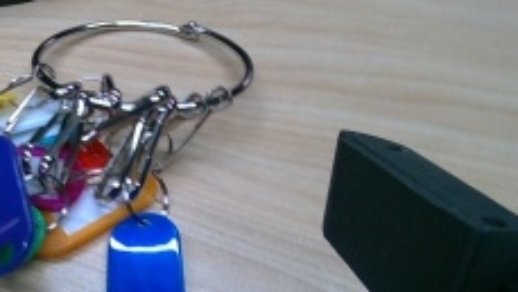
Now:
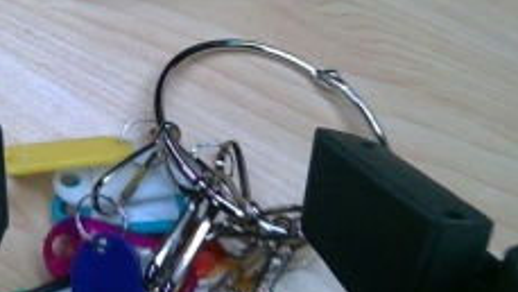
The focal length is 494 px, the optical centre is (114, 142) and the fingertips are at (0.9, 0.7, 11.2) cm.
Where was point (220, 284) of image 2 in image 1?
[107, 171]
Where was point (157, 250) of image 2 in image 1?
[45, 155]
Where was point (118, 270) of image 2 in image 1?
out of view
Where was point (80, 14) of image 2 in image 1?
out of view
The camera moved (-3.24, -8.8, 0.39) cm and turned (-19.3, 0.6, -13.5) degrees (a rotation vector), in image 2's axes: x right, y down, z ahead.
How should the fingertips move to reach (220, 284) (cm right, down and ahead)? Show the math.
Same point in image 1: (107, 171)
Lens distortion: small
Corrected for the turn = (107, 171) rotated by (19.3, -0.6, 13.5) degrees = (115, -1)
Parallax in y = -1 − 284 = -285 px
Pixels from centre = -1 − 142 = -143 px
Depth = (focal length × move down − pixels from centre × move ahead) ÷ parallax = (494 × (-8.8) − (-143) × 0.39) ÷ (-285) = (-4347.2 − (-55.77)) ÷ (-285) = -4291.43 ÷ (-285) = 15.1 cm
Right of the camera = (x − centre x) × depth ÷ focal length = (220 − 114) × 15.1 ÷ 494 = 3.2 cm
Down from the camera = (y − centre y) × depth ÷ focal length = (284 − 142) × 15.1 ÷ 494 = 4.3 cm
From the fingertips = (right, down, depth) − fingertips = (3.2, 4.3, 15.1) − (0.9, 0.7, 11.2) = (2.3, 3.6, 3.9) cm
Between the fingers? no
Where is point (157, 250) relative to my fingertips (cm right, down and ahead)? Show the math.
Same point in image 1: (45, 155)
Lens distortion: small
Corrected for the turn = (45, 155) rotated by (19.3, -0.6, 13.5) degrees = (55, -34)
Parallax in y = -34 − 250 = -284 px
Pixels from centre = -34 − 142 = -176 px
Depth = (focal length × move down − pixels from centre × move ahead) ÷ parallax = (494 × (-8.8) − (-176) × 0.39) ÷ (-284) = (-4347.2 − (-68.64)) ÷ (-284) = -4278.56 ÷ (-284) = 15.1 cm
Right of the camera = (x − centre x) × depth ÷ focal length = (157 − 114) × 15.1 ÷ 494 = 1.3 cm
Down from the camera = (y − centre y) × depth ÷ focal length = (250 − 142) × 15.1 ÷ 494 = 3.3 cm
From the fingertips = (right, down, depth) − fingertips = (1.3, 3.3, 15.1) − (0.9, 0.7, 11.2) = (0.4, 2.6, 3.9) cm
Between the fingers? no
